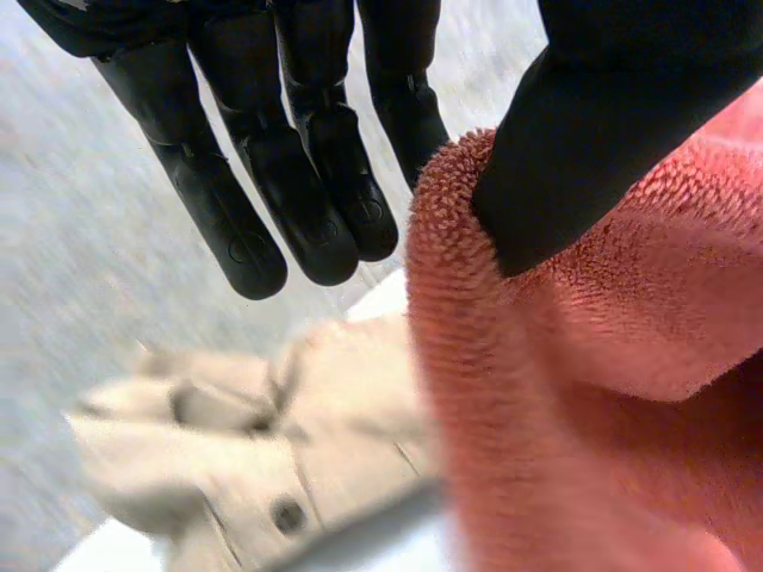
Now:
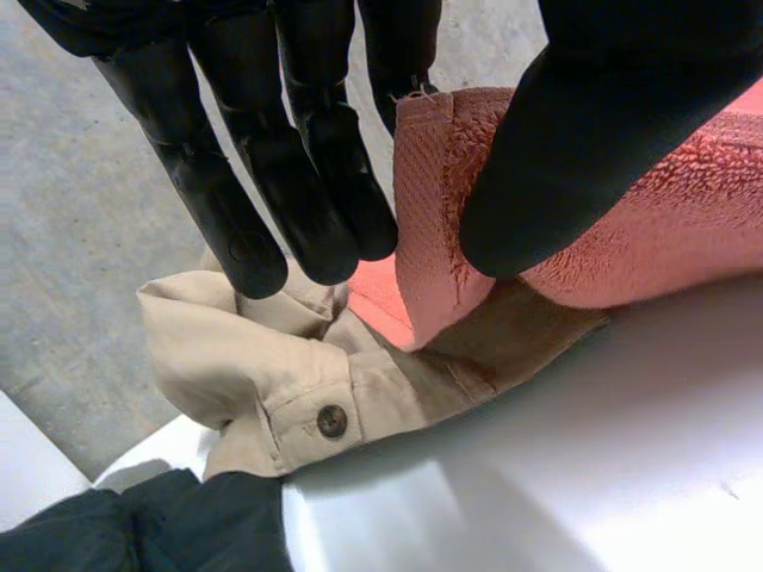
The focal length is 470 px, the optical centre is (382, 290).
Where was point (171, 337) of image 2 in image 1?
[108, 456]
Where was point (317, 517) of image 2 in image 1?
out of view
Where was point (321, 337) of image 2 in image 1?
[265, 427]
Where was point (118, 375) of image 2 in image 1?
[49, 480]
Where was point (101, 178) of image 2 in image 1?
[9, 276]
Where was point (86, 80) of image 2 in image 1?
out of view
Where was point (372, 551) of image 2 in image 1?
out of view
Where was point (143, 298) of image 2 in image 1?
[73, 416]
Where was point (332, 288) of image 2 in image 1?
[269, 376]
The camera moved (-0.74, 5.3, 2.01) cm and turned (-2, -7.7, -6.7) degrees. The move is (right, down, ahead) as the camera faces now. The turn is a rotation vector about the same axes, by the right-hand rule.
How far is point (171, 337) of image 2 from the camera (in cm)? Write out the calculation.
Same point in image 1: (108, 456)
Lens distortion: small
With the camera's turn undone = (108, 456) rotated by (2, 7.7, 6.7) degrees = (174, 401)
Parallax in y = 401 - 337 = 64 px
Pixels from centre = 401 - 290 = 111 px
Depth = (focal length · move down - pixels from centre · move ahead) / parallax = (470 · 5.3 - 111 · 2.01) / 64 = (2491 - 223.11) / 64 = 2267.89 / 64 = 35.4 cm
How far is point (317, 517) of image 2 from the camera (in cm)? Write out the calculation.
Same point in image 1: out of view, so can't triangulate
Depth by eye ≈ 26.7 cm
